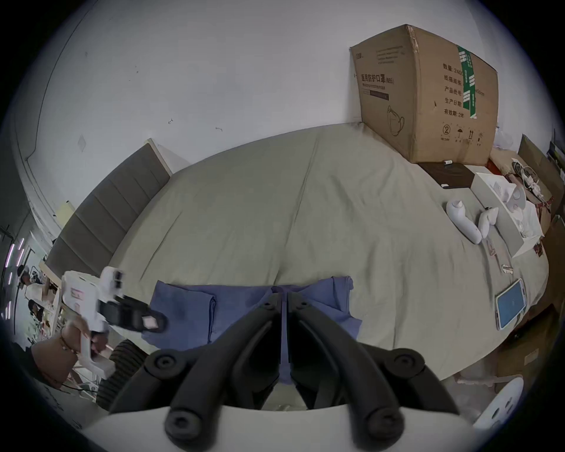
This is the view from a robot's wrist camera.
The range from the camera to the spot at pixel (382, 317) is 8.3 inches.
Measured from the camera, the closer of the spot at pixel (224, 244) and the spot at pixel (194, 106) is the spot at pixel (224, 244).
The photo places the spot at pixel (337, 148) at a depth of 24.6 inches.
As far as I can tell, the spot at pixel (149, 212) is 30.4 inches from the camera.
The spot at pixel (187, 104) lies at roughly 31.3 inches from the camera.
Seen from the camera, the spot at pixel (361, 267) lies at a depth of 11.0 inches.
